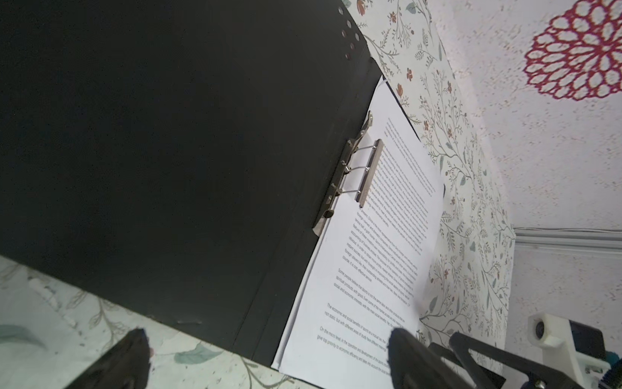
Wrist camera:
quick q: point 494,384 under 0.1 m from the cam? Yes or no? no
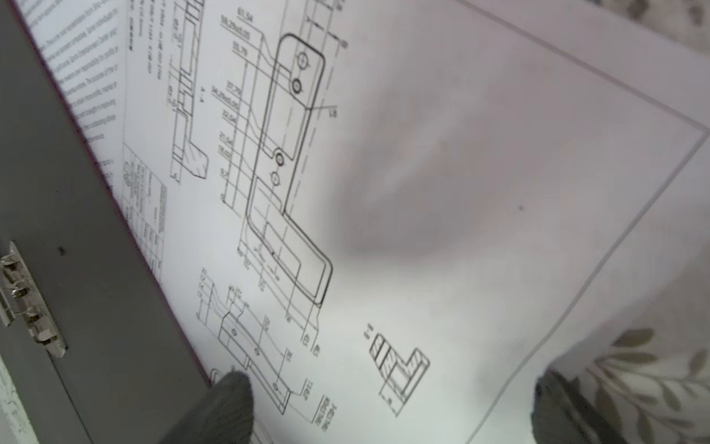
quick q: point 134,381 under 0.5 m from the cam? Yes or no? yes
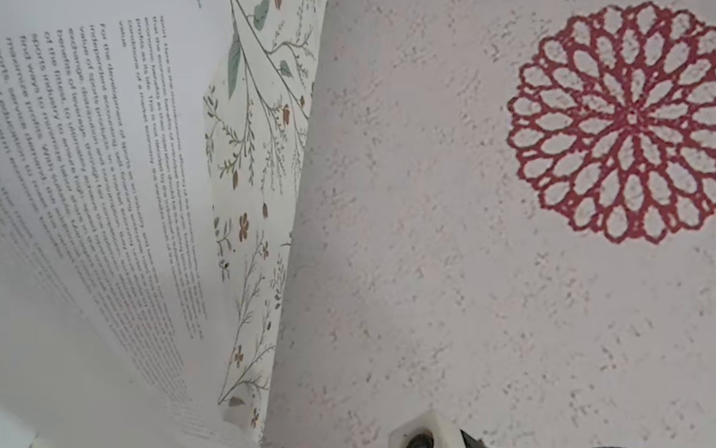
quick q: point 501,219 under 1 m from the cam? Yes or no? yes
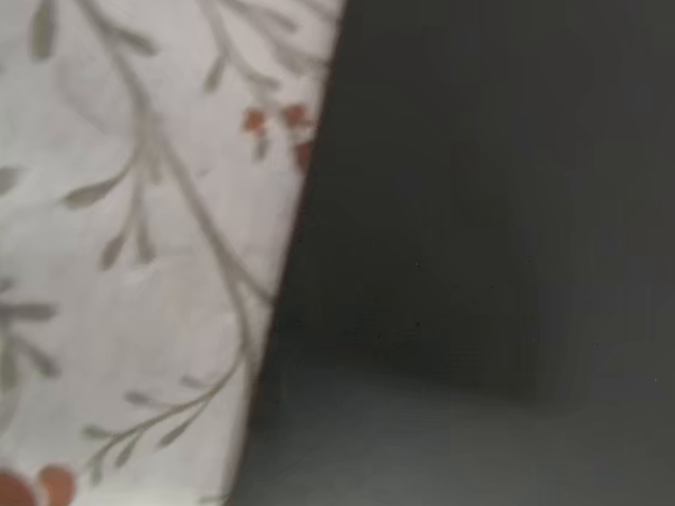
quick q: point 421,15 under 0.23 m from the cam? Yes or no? yes
